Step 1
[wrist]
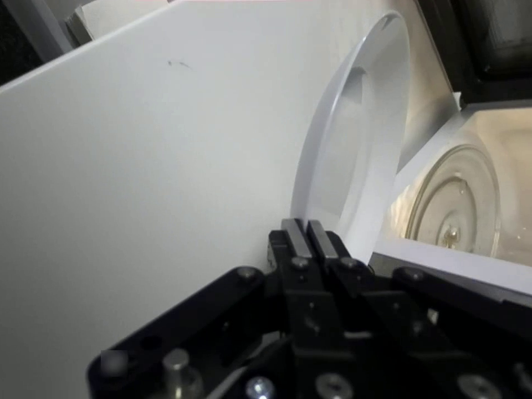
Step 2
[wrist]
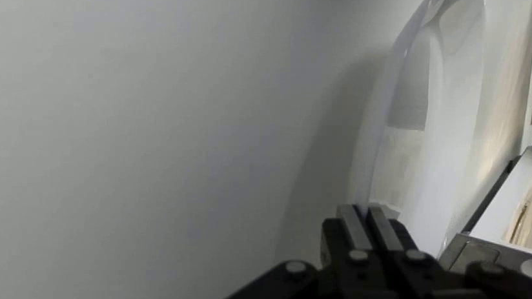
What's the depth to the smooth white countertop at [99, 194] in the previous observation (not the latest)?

275 mm

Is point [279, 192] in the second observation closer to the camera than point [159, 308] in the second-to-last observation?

yep

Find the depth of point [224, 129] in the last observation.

151 mm

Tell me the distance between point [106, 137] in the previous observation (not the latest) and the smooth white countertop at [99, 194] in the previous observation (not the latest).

42 mm

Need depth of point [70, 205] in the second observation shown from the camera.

111 mm

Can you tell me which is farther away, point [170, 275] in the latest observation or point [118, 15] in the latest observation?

point [170, 275] in the latest observation

